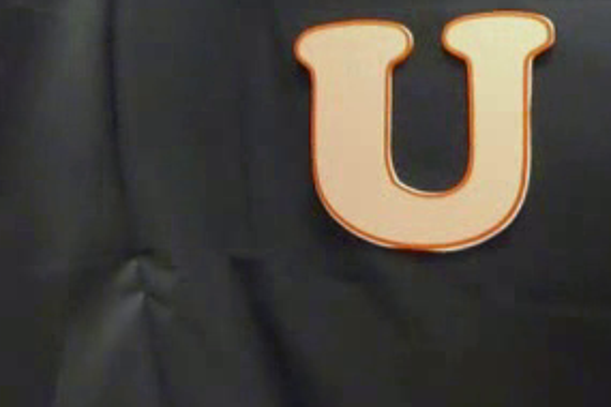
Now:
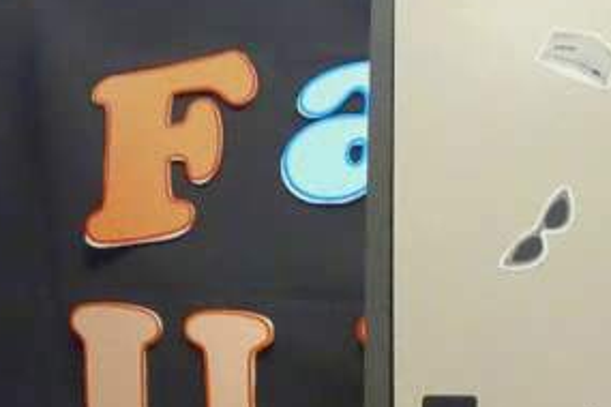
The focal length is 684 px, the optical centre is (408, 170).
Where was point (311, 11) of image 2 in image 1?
out of view
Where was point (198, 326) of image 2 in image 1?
[460, 34]
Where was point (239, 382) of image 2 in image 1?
[512, 96]
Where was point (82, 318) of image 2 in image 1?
[310, 43]
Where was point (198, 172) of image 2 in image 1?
out of view
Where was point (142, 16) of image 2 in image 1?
out of view
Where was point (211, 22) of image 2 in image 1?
out of view
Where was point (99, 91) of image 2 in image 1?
out of view
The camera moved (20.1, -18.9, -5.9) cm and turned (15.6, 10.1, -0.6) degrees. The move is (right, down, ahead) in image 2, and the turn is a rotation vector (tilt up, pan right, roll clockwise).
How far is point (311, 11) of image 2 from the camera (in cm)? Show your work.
Same point in image 1: out of view, so can't triangulate
Depth: about 103.5 cm
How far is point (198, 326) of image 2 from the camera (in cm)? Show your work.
Same point in image 1: (460, 34)
Lens distortion: too large to triangulate
Depth: about 85.0 cm
